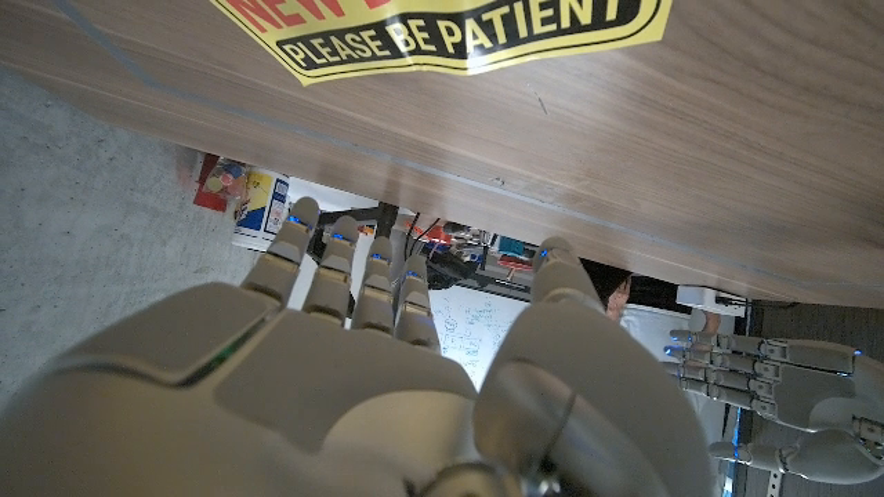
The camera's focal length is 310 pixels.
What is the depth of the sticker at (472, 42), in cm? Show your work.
Actual size ≈ 26.1 cm
Edges: (258, 42), (648, 42)
Apparent size = 648 - 258 = 390 px
Distance from the camera = focal length · actual size / apparent size = 310 · 26.1 / 390 = 20.7 cm
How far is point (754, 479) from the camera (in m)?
1.561
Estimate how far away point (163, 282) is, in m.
0.836
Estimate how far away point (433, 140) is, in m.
0.327
